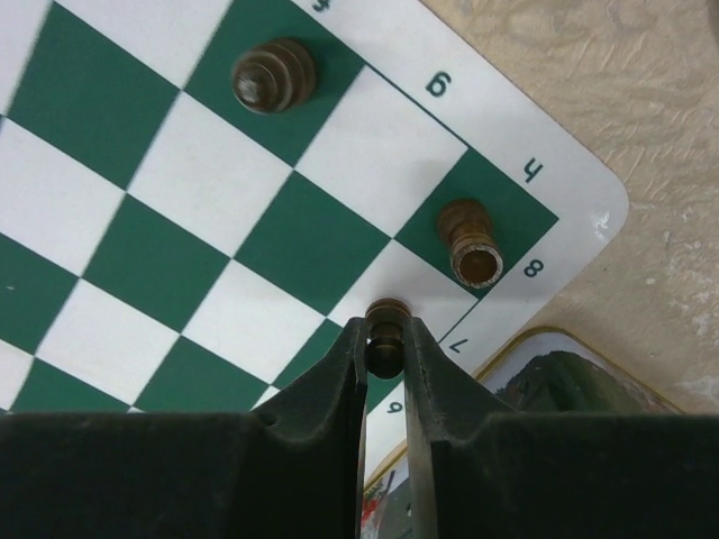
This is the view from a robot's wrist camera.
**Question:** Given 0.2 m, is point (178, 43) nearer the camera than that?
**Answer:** yes

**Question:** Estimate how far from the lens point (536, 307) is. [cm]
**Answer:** 16.3 cm

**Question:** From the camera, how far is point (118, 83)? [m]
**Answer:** 0.140 m

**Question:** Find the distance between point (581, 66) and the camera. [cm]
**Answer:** 13.2 cm

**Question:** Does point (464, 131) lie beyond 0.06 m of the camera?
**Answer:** yes

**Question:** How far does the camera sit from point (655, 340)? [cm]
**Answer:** 16.8 cm

